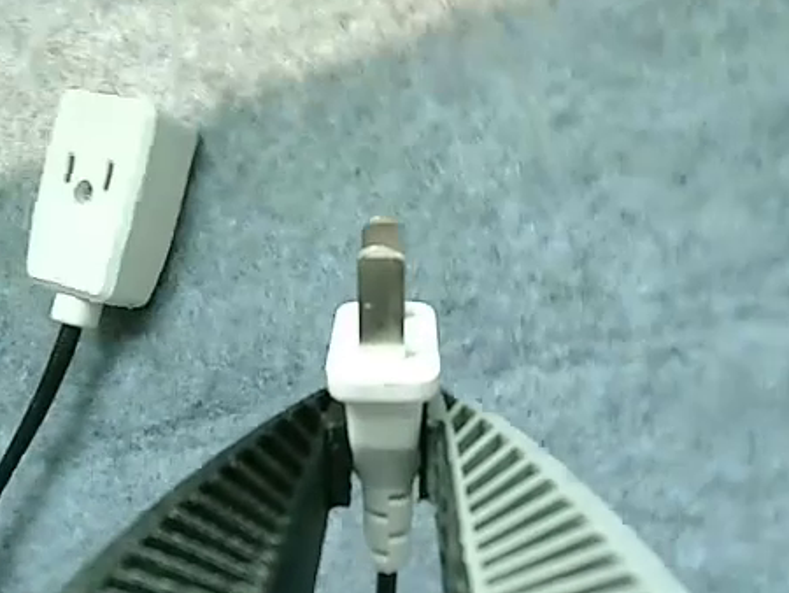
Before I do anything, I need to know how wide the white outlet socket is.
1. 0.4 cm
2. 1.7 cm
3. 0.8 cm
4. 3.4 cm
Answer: 4.
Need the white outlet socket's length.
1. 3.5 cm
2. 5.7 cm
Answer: 2.
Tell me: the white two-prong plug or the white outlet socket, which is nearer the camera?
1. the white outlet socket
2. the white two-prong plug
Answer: 2.
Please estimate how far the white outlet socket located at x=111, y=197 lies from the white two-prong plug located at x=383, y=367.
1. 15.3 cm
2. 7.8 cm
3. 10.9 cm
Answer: 3.
